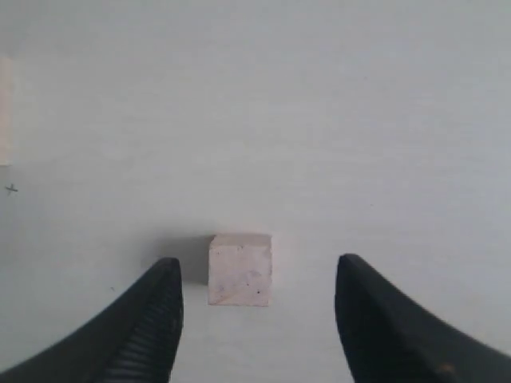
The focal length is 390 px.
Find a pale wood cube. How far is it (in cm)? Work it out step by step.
Position in the image: (240, 257)
Edges: (240, 234), (240, 305)
Span in pixels = 305 − 234 = 71 px
Physical span ≈ 4.8 cm
Depth = focal length × physical span ÷ span in pixels = 390 × 4.8 ÷ 71 = 26.4 cm
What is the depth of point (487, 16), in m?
0.283
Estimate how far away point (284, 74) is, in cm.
28.8
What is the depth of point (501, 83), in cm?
28.2
